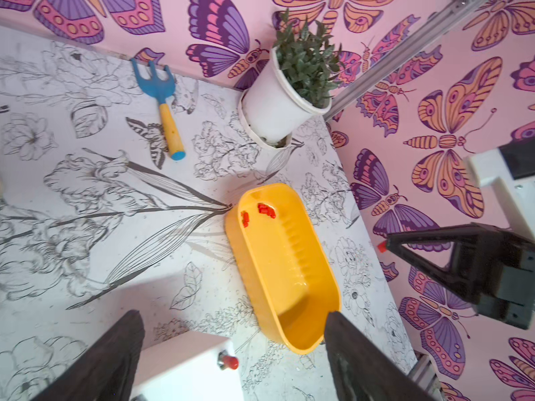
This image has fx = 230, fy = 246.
[request] What's the fingertip-to-target distance if the target is the yellow handle? I need it in cm.
[reply] 32.4
